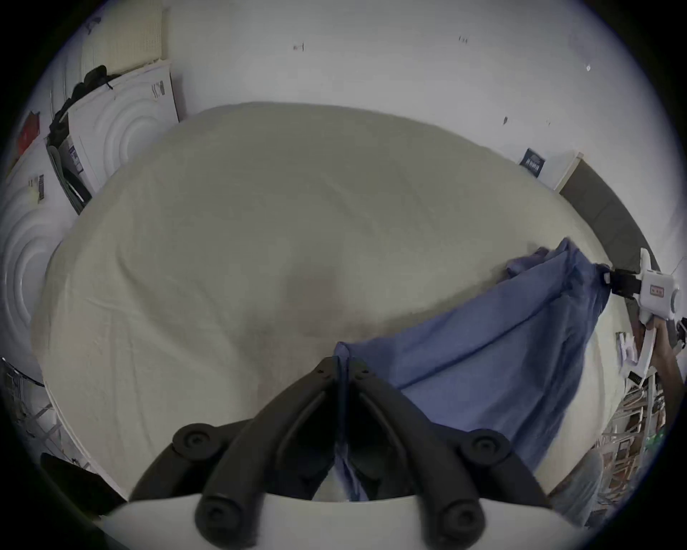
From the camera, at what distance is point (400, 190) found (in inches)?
11.11

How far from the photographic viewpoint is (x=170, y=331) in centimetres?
14.0

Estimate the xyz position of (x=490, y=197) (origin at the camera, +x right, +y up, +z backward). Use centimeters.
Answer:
(31.2, 16.7, -33.9)

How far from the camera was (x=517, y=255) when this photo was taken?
0.250 m

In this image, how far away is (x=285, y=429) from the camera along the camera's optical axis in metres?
0.053

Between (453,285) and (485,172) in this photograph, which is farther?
(485,172)

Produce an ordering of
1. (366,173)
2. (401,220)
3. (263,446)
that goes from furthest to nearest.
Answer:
(366,173) → (401,220) → (263,446)

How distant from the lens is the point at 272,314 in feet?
0.536

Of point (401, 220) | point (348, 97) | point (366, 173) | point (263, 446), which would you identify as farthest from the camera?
point (348, 97)

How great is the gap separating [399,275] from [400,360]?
0.084m

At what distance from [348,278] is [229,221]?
158 mm

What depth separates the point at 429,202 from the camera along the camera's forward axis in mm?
277

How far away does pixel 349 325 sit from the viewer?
6.54 inches

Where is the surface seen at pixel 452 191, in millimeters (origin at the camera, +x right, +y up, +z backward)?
(197, 154, -314)

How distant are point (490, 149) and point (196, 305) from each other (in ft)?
4.041

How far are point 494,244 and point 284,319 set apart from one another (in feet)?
0.991

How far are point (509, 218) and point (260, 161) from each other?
48.4cm

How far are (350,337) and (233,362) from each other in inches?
3.90

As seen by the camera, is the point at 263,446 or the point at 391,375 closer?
the point at 263,446

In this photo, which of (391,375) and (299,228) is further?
(299,228)

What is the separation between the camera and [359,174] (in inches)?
11.51

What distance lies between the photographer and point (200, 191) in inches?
9.52

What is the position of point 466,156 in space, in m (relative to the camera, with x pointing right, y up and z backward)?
(0.382, 0.372, -0.486)
